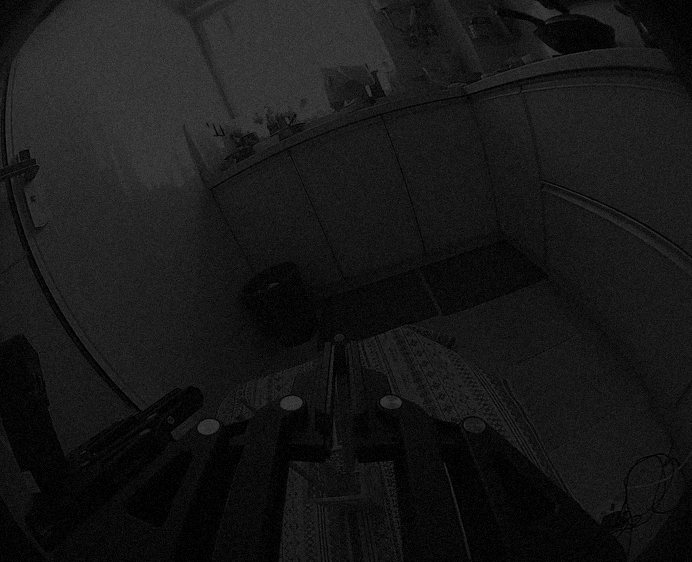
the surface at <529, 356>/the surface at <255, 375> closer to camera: The surface at <529, 356>.
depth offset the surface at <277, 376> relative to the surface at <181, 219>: -9.1 inches.
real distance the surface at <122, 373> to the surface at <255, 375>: 26.5 inches.
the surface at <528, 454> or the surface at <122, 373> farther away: The surface at <122, 373>.
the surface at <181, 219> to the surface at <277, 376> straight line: 26.1 inches.
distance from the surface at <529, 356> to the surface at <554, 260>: 14.4 inches.
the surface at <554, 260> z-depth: 28.1 inches.
